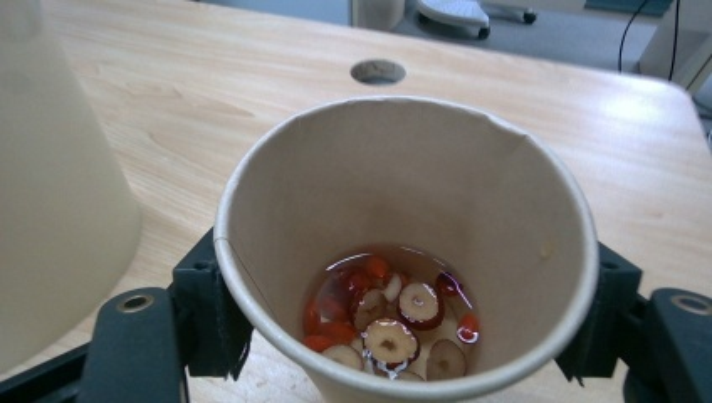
Operator: which is deeper pixel <617, 157> or pixel <266, 239>
Tell me briefly.
Robot: Comparing how far pixel <617, 157> and pixel <266, 239> are from the camera, the farther is pixel <617, 157>.
Operator: which is deeper pixel <613, 266> or pixel <413, 239>
Tell me briefly.
Robot: Comparing how far pixel <613, 266> and pixel <413, 239> are from the camera, the farther is pixel <413, 239>.
Operator: which is deeper pixel <267, 32> or pixel <351, 22>
Tell me briefly.
Robot: Comparing how far pixel <267, 32> and pixel <351, 22> are from the camera, the farther is pixel <351, 22>.
Operator: For the log: distance between pixel <261, 348> and pixel <267, 32>? Tell me briefly.
Robot: The segment joining pixel <261, 348> and pixel <267, 32> has a length of 34.5 cm.
Operator: From the camera, how far is pixel <261, 348>? Tell me briefly.
Robot: Pixel <261, 348> has a depth from the camera of 15.7 cm.
Operator: Measure how far pixel <266, 239> and pixel <413, 239> are from each other. Tell me briefly.
Robot: Measured in 3D, the distance from pixel <266, 239> to pixel <413, 239> is 6.9 cm.
Operator: How far apart, point to point, are pixel <351, 22> and pixel <613, 266>? Tell me briefly.
Robot: The vector from pixel <351, 22> to pixel <613, 266> has a length of 159.7 cm.
